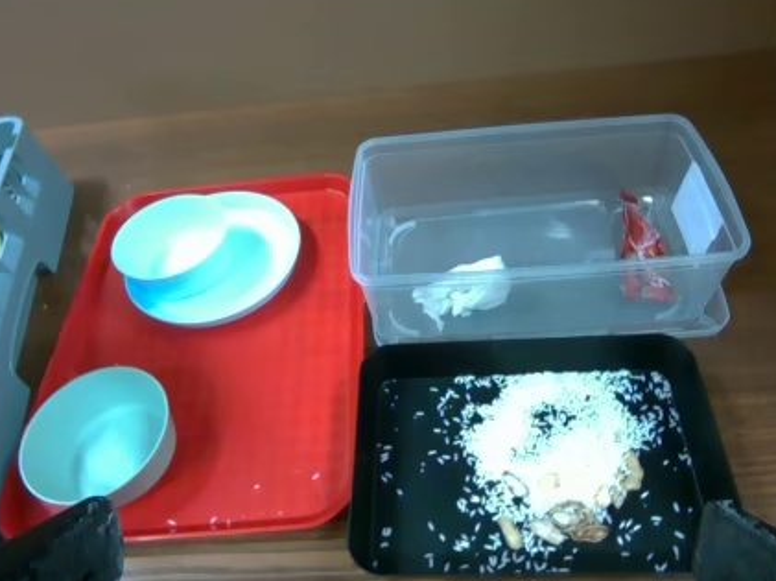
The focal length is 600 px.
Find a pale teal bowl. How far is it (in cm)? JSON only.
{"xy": [100, 436], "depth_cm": 50.6}
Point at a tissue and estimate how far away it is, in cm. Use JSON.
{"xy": [452, 299], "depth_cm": 50.7}
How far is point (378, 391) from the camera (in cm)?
50.7
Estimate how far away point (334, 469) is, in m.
0.475
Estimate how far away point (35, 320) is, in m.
0.610
